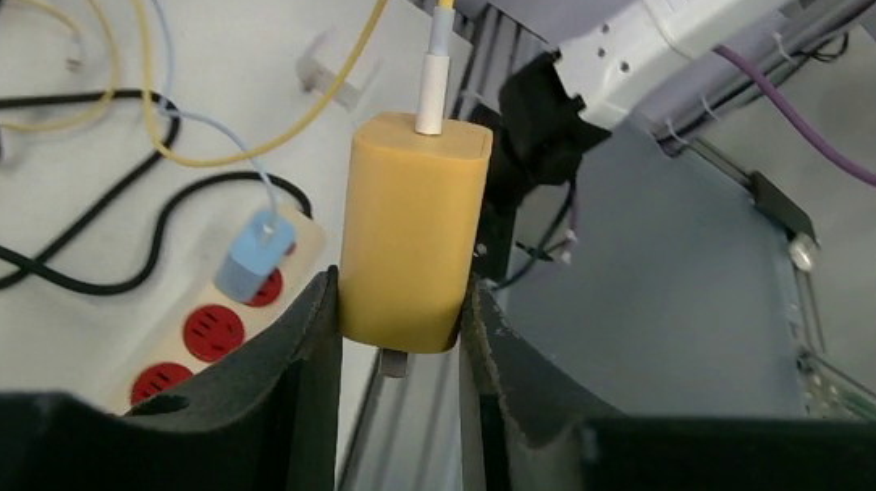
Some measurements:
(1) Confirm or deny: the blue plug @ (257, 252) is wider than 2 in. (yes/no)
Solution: no
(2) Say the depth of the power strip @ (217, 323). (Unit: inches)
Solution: 14.9
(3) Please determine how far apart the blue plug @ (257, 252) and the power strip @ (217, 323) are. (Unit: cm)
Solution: 5.2
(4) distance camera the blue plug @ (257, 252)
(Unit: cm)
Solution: 36.7
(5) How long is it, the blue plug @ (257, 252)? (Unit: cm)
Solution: 5.9
